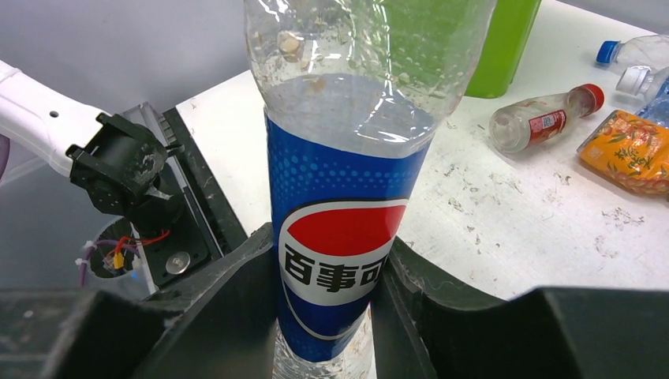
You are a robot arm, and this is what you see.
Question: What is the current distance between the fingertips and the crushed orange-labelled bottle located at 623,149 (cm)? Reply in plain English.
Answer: Distance is 38.1 cm.

